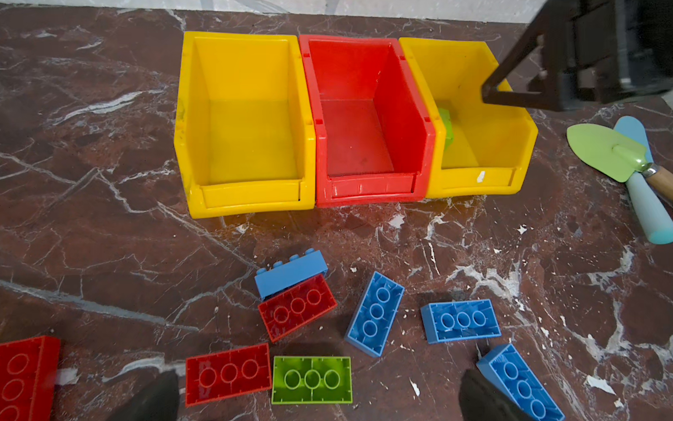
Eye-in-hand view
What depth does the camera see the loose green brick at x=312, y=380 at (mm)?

Roughly 225 mm

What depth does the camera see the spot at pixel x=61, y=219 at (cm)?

Roughly 26.2 cm

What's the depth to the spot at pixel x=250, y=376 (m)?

Roughly 0.216 m

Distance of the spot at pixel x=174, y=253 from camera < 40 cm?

Yes

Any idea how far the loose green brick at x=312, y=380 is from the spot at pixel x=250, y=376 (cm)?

Roughly 5.0 cm

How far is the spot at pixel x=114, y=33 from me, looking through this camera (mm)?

Roughly 389 mm

